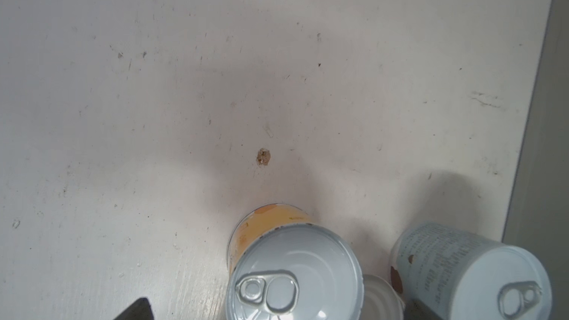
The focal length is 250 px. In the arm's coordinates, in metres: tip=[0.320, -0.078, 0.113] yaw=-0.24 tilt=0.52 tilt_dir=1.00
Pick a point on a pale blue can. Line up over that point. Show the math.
Pale blue can: pixel (469, 293)
Going straight down, the gripper lands at: (257, 279)
Offset right in the picture ~ 0.133 m
Offset up in the picture ~ -0.020 m
Picture right, in the arm's axes = (cos(yaw), sin(yaw)) = (cos(-0.24), sin(-0.24)) = (0.971, -0.238)
Picture up, in the arm's axes = (-sin(yaw), cos(yaw)) = (0.238, 0.971)
Move = offset right * picture right + offset up * picture up = 0.133 * (0.971, -0.238) + (-0.020) * (0.238, 0.971) = (0.124, -0.051) m
Target = tip + move = (0.320, -0.078) + (0.124, -0.051) = (0.444, -0.129) m
Length of the move = sqrt(0.124**2 + (-0.051)**2) = 0.134 m
Lined up already (within 0.02 m)? 0.134 >= 0.02, so no
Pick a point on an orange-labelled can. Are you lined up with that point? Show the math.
Orange-labelled can: pixel (293, 284)
Going straight down, the gripper lands at: (257, 279)
Offset right in the picture ~ 0.017 m
Offset up in the picture ~ -0.004 m
Picture right, in the arm's axes = (cos(yaw), sin(yaw)) = (cos(-0.24), sin(-0.24)) = (0.971, -0.238)
Picture up, in the arm's axes = (-sin(yaw), cos(yaw)) = (0.238, 0.971)
Move = offset right * picture right + offset up * picture up = 0.017 * (0.971, -0.238) + (-0.004) * (0.238, 0.971) = (0.016, -0.008) m
Target = tip + move = (0.320, -0.078) + (0.016, -0.008) = (0.336, -0.086) m
Length of the move = sqrt(0.016**2 + (-0.008)**2) = 0.018 m
Lined up (within 0.02 m)? 0.018 < 0.02, so yes
